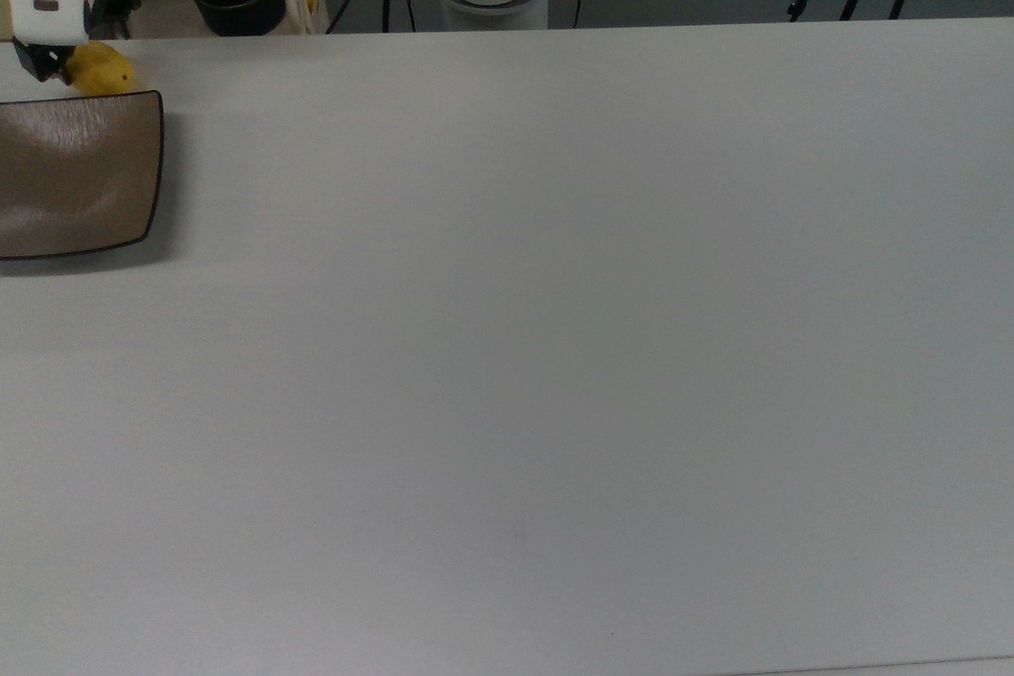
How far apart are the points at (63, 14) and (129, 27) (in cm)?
21.4
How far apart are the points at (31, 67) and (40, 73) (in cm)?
1.5
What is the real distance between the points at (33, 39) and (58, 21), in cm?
3.1
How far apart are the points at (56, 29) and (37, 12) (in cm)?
2.2
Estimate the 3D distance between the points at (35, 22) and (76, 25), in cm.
3.6
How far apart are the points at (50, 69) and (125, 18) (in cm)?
10.6
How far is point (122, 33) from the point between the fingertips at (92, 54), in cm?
4.4
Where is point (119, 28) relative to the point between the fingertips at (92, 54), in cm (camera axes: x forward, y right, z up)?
-0.1, 3.4, 3.2
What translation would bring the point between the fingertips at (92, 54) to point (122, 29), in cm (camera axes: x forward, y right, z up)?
-0.4, 3.9, 3.0
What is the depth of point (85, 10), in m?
0.847
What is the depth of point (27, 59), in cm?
92.6
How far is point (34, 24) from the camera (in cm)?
82.1
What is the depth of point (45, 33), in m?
0.825
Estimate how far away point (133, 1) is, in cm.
99.1
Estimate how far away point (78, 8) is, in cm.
83.2
